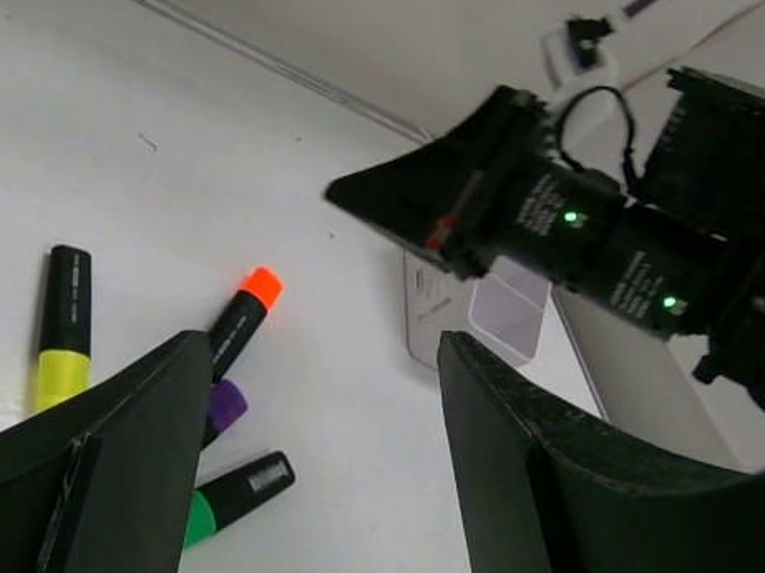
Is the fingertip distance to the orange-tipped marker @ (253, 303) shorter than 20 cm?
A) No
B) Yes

A

